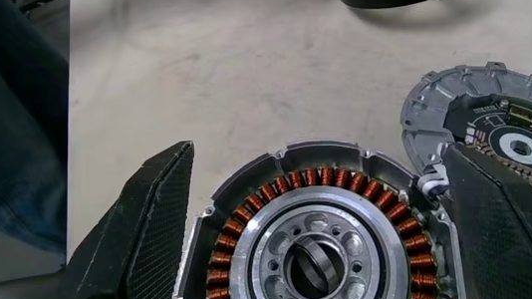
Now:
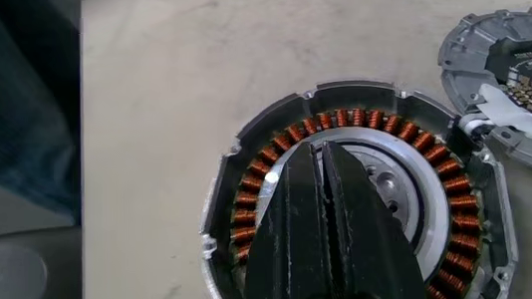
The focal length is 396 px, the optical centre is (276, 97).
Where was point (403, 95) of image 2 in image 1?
[368, 154]
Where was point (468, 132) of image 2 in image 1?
[425, 192]
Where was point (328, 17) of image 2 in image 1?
[302, 70]
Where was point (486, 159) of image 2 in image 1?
[442, 219]
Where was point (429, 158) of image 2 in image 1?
[391, 217]
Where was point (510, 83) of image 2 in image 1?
[468, 139]
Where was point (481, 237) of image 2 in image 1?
[440, 294]
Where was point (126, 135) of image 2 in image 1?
[108, 190]
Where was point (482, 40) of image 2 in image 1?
[442, 97]
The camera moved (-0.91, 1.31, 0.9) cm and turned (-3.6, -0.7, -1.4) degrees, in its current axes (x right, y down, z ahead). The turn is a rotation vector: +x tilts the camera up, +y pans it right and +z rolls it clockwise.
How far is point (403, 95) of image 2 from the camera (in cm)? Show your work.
Same point in image 1: (368, 154)
Lens distortion: small
With the camera's turn undone = (368, 154) rotated by (3.6, 0.7, 1.4) degrees = (371, 131)
Shift in y = 131 - 95 = 36 px
Pixels from centre = 131 - 97 = 34 px
Depth = (focal length * move down - pixels from centre * move ahead) / shift = (396 * 1.31 - 34 * 0.9) / 36 = (518.76 - 30.6) / 36 = 488.16 / 36 = 13.6 cm
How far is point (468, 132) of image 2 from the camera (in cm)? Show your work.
Same point in image 1: (425, 192)
Lens distortion: small
With the camera's turn undone = (425, 192) rotated by (3.6, 0.7, 1.4) degrees = (426, 170)
Shift in x = 426 - 468 = -42 px
Pixels from centre = 426 - 276 = 150 px
Depth = (focal length * move right - pixels from centre * move ahead) / shift = (396 * (-0.91) - 150 * 0.9) / (-42) = (-360.36 - 135) / (-42) = -495.36 / (-42) = 11.8 cm
